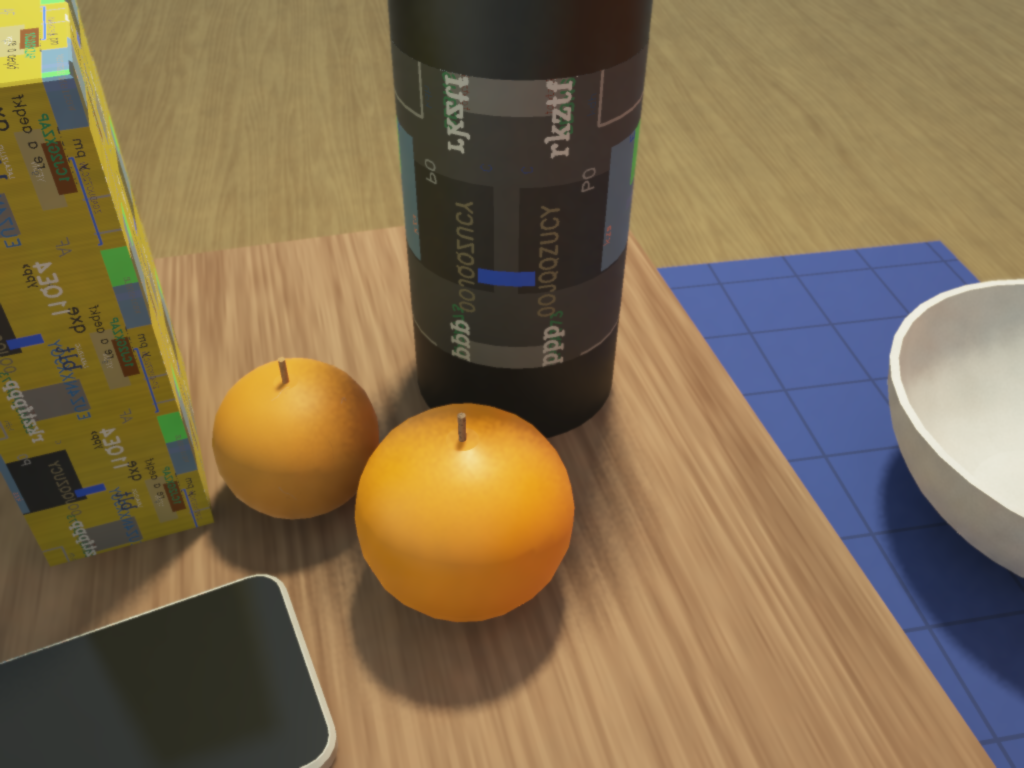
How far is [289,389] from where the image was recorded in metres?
0.321

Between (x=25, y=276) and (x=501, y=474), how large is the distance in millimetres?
148

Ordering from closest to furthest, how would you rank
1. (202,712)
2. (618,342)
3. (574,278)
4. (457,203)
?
(202,712) → (457,203) → (574,278) → (618,342)

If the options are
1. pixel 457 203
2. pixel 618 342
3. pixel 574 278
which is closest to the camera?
pixel 457 203

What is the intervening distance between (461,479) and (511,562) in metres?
0.029

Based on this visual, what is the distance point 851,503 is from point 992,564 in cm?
5.3

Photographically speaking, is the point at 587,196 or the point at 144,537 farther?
the point at 144,537

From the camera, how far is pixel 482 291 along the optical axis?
1.095ft

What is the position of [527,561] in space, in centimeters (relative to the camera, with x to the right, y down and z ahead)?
(0.5, 5.5, 28.2)

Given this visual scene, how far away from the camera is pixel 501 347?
34.9cm

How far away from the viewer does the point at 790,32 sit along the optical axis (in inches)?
98.80

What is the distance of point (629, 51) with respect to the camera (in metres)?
0.291

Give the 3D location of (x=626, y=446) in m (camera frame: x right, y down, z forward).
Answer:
(0.047, 0.026, 0.380)

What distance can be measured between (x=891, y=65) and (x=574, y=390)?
2.333 metres

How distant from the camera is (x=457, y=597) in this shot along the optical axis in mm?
281

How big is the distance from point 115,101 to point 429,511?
2.193 m

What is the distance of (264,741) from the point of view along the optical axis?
274 mm

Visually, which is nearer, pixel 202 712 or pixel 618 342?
pixel 202 712

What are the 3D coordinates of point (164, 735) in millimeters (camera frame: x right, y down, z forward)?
(-104, 105, 275)

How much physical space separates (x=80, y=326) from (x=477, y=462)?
126mm

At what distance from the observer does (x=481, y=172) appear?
0.302 meters

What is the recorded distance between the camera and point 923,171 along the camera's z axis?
6.310ft

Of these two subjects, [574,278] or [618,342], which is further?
[618,342]
